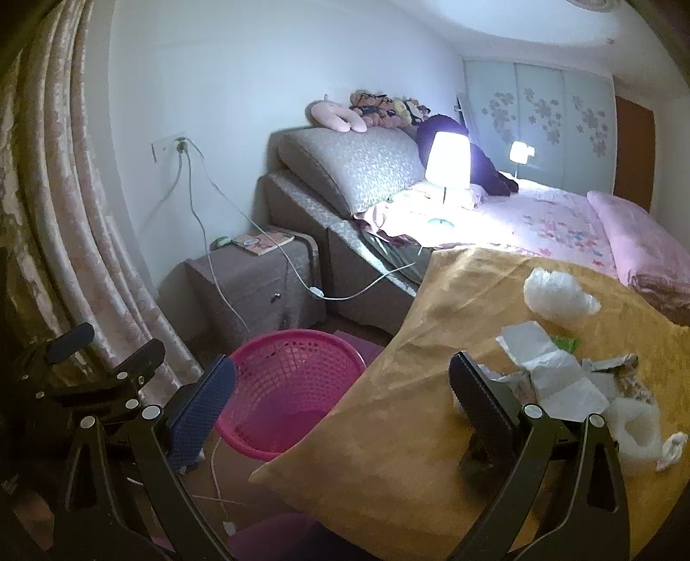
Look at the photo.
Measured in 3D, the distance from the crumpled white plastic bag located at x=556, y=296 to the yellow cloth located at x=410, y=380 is 0.203 m.
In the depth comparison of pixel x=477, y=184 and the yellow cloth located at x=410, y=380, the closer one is the yellow cloth located at x=410, y=380.
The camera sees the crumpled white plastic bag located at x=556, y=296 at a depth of 0.237 m.
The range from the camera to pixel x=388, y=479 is 0.154 m.
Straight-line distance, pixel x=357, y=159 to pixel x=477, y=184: 0.768 m.
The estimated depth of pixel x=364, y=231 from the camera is 1.025 m.
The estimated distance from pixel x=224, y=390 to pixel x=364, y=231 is 0.972 m.
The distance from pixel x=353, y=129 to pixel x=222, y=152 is 0.683 m.
